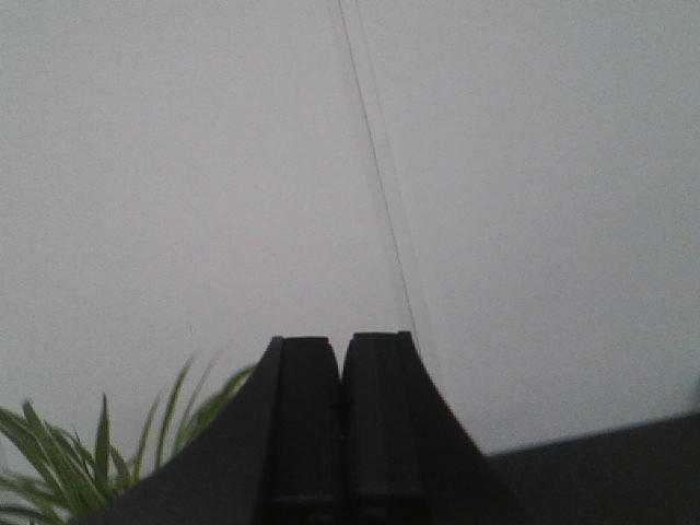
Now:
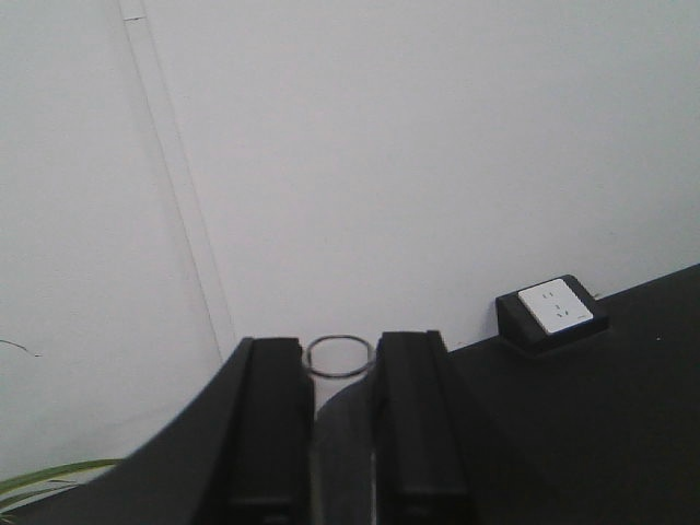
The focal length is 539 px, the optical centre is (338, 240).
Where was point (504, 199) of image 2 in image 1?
out of view
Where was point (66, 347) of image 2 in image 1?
hidden
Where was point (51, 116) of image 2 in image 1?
[326, 263]
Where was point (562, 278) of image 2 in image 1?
out of view
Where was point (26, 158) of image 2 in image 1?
[308, 292]
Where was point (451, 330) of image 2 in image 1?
hidden
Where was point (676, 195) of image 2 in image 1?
out of view
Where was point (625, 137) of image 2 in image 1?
out of view
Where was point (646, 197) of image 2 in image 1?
out of view
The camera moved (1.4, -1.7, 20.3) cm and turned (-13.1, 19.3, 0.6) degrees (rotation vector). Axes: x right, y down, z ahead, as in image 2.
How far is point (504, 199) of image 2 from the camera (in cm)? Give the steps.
Same point in image 1: out of view, so can't triangulate
Depth by eye: about 84.7 cm
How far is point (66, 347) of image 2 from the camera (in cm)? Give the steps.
Same point in image 1: hidden, so can't triangulate
Depth by eye: about 67.8 cm
